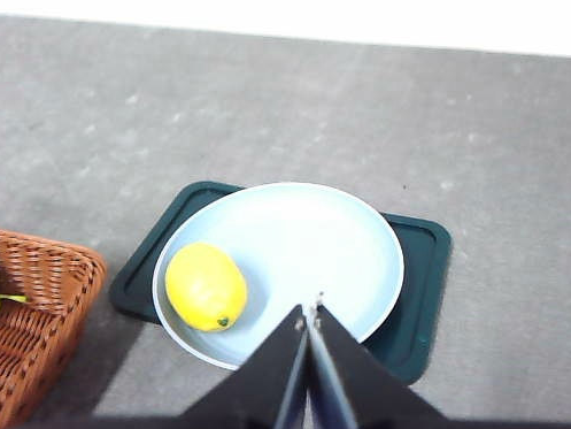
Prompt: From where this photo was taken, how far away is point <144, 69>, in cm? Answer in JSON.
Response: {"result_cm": 74.3}

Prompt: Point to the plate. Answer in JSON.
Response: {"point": [313, 237]}

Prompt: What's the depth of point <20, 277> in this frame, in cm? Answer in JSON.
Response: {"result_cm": 43.3}

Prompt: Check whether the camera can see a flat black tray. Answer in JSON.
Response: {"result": true}

